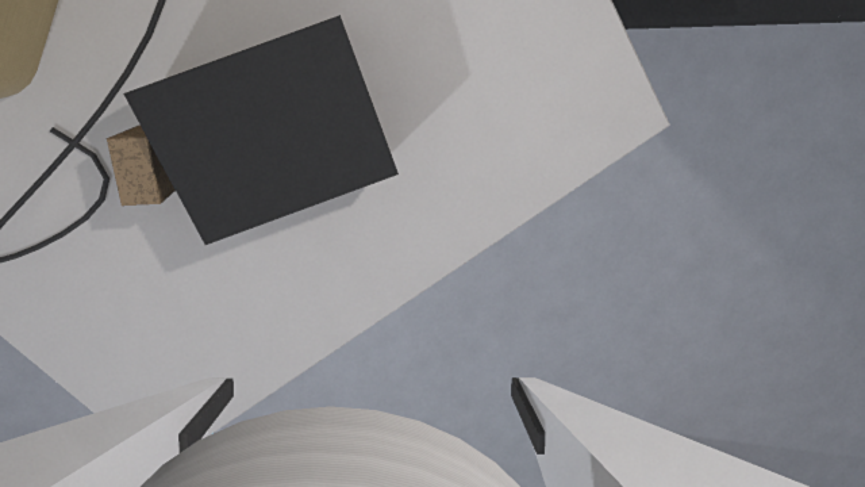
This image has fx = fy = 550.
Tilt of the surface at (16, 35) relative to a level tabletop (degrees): 90
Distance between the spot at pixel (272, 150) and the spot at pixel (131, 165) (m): 0.09
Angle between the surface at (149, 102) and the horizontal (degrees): 0
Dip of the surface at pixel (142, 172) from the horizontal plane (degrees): 0
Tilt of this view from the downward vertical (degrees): 22
